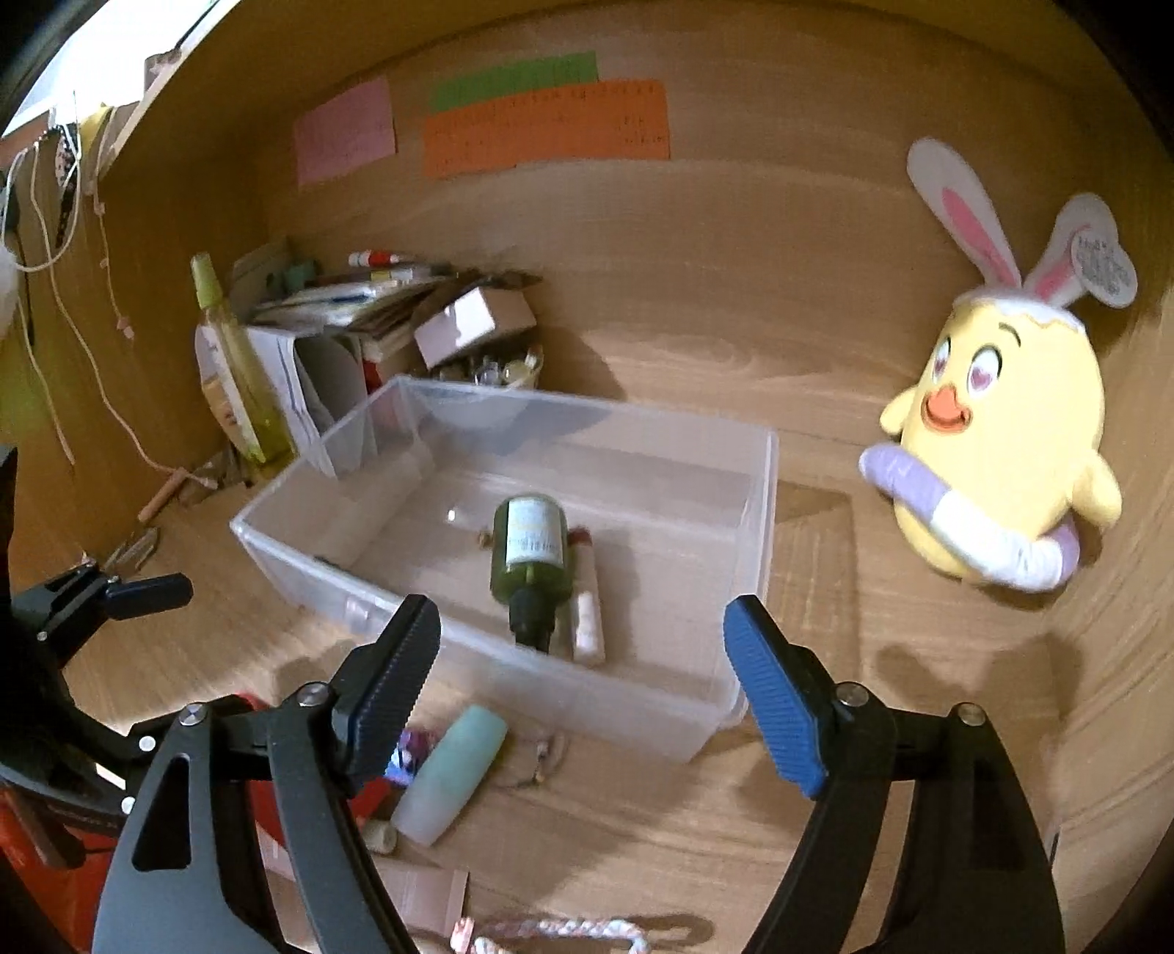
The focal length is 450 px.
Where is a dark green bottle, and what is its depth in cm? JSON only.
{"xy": [527, 574], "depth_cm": 20.7}
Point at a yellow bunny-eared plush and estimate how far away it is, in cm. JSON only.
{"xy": [963, 412], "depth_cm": 17.1}
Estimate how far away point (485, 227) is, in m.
0.327
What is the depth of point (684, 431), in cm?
24.3
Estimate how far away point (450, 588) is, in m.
0.254
